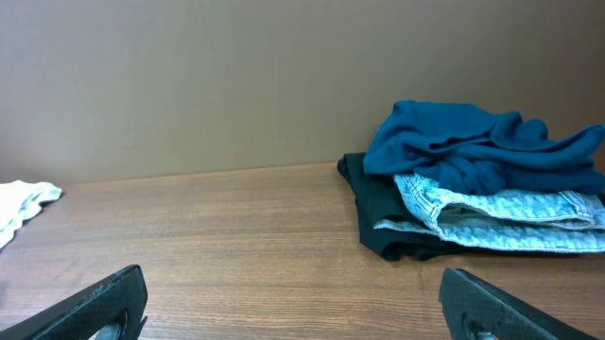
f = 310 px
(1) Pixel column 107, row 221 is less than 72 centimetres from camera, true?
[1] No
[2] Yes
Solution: 2
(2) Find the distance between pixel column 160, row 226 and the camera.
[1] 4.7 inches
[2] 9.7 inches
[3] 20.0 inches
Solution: 3
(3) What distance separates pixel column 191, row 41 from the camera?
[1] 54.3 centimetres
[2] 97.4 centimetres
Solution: 1
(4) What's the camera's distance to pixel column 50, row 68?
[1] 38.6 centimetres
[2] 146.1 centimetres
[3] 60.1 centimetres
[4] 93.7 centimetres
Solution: 3
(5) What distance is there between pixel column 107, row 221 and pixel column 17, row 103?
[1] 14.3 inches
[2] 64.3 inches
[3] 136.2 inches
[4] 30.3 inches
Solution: 1
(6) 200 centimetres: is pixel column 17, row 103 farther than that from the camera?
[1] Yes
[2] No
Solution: 2
